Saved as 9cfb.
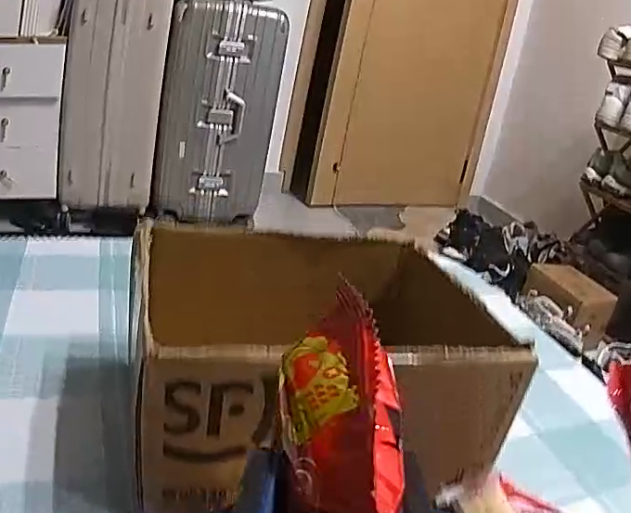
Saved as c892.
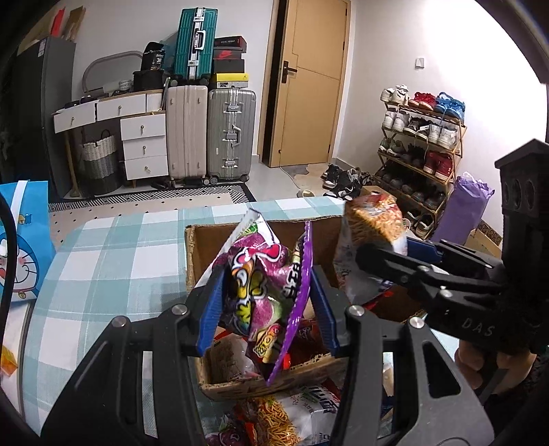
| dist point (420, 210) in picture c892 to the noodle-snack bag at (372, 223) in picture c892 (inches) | 62.0 |
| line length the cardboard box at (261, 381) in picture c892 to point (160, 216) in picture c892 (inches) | 15.2 |
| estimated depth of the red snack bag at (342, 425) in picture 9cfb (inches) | 3.9 |
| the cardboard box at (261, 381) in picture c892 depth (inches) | 3.8 |
